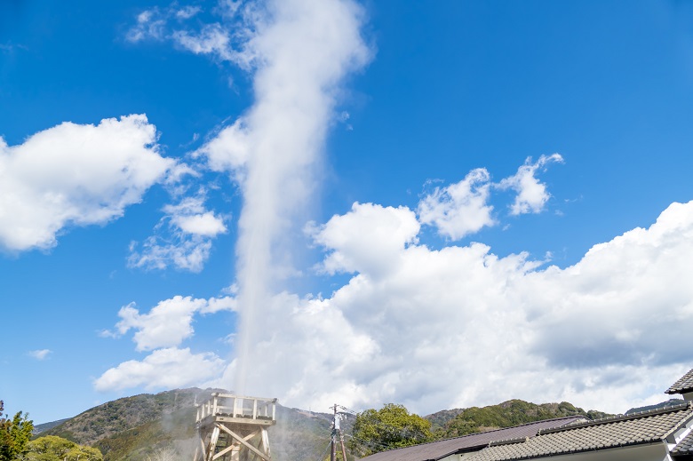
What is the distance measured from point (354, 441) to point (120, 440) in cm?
5260

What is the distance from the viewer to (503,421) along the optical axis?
249 ft

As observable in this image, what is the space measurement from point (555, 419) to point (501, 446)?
511 cm

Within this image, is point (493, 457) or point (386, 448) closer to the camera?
point (493, 457)

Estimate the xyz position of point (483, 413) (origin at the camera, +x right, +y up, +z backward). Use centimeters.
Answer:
(2392, -3189, -7669)

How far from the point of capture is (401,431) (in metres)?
47.1

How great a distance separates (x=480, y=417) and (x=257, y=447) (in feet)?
198

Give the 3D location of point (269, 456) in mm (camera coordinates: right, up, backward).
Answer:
(-4077, -11971, -23344)

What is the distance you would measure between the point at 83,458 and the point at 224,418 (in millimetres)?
30695

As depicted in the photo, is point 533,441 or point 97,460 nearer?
point 533,441

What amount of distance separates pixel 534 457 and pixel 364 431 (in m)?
30.3

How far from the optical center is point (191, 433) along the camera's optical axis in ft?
161

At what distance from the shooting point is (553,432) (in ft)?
75.5

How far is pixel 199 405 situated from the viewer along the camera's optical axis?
80.9ft

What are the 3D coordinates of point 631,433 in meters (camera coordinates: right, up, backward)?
(11.59, -8.28, -17.91)

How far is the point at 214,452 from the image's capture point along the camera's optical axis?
2262cm

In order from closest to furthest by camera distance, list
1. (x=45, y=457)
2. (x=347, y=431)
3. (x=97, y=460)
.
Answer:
(x=45, y=457) < (x=97, y=460) < (x=347, y=431)

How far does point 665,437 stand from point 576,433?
526 cm

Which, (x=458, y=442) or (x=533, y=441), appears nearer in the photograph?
(x=533, y=441)

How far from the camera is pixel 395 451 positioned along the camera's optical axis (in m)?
35.1

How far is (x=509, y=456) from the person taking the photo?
71.2 feet

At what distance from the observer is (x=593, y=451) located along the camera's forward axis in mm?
18359

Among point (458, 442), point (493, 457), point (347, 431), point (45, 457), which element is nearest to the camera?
point (493, 457)
